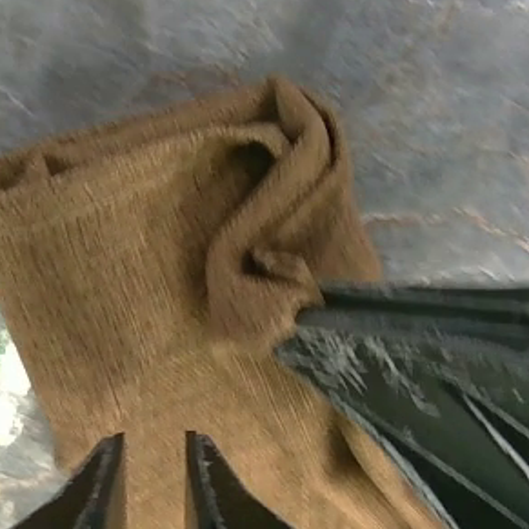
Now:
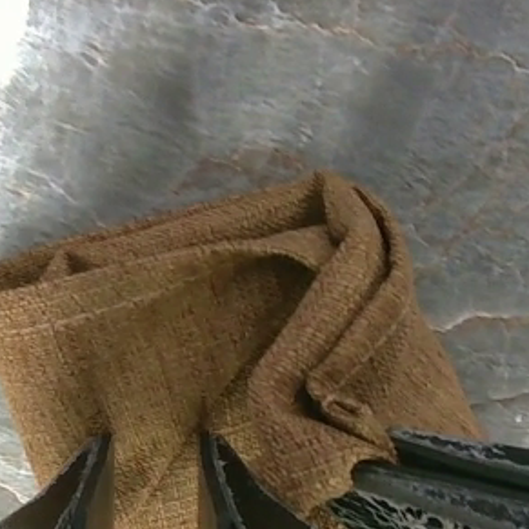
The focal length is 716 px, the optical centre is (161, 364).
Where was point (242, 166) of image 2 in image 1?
[187, 82]
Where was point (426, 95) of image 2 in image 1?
[340, 20]
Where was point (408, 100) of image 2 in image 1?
[325, 24]
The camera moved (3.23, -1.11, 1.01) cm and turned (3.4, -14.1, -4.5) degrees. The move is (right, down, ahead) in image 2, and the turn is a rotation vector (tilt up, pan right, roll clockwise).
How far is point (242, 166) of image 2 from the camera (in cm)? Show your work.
In image 1: (187, 82)
Lens distortion: small
With the camera's turn undone = (187, 82) rotated by (-3.4, 14.1, 4.5) degrees = (387, 129)
Disparity in x = 387 − 242 = 145 px
Pixels from centre = 387 − 161 = 226 px
Depth = (focal length × move right − pixels from centre × move ahead) ÷ disparity = (716 × 3.23 − 226 × 1.01) ÷ 145 = (2312.68 − 228.26) ÷ 145 = 2084.42 ÷ 145 = 14.4 cm
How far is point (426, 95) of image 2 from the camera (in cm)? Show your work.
In image 1: (340, 20)
Lens distortion: small
With the camera's turn undone = (340, 20) rotated by (-3.4, 14.1, 4.5) degrees = (564, 62)
Disparity in x = 564 − 426 = 138 px
Pixels from centre = 564 − 161 = 403 px
Depth = (focal length × move right − pixels from centre × move ahead) ÷ disparity = (716 × 3.23 − 403 × 1.01) ÷ 138 = (2312.68 − 407.03) ÷ 138 = 1905.65 ÷ 138 = 13.8 cm
